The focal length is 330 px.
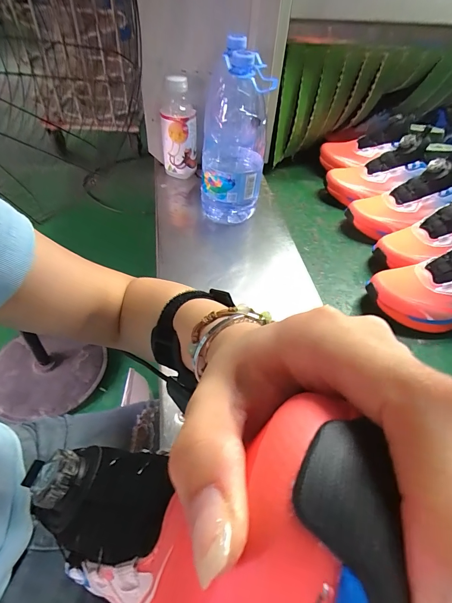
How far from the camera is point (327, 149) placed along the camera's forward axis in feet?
2.576

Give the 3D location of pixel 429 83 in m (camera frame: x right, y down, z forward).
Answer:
(0.451, -0.482, 0.740)

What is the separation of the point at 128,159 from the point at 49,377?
1561 millimetres

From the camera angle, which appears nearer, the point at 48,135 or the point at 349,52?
the point at 349,52

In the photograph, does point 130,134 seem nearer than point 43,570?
No

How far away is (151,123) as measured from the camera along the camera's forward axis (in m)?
0.670

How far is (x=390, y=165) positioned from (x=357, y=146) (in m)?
0.114

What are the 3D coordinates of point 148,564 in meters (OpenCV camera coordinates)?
(-0.027, 0.093, 0.118)

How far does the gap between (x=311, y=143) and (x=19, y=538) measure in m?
0.866

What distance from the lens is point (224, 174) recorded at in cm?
53.4

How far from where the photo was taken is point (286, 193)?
2.436 ft

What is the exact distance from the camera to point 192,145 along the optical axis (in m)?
0.659

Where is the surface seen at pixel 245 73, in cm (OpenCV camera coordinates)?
(2.7, -30.9, 45.4)

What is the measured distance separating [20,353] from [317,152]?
3.597ft

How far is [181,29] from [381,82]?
16.55 inches

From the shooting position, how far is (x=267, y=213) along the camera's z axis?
64.2 centimetres

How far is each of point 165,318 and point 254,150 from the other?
1.450 ft

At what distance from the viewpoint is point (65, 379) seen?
3.735 feet

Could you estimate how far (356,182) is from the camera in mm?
702

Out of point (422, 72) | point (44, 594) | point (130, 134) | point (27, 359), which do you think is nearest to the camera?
point (44, 594)

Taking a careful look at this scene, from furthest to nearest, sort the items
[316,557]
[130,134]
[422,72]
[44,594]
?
1. [130,134]
2. [422,72]
3. [44,594]
4. [316,557]

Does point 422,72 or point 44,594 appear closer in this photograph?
point 44,594

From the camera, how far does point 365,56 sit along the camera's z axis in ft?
2.110
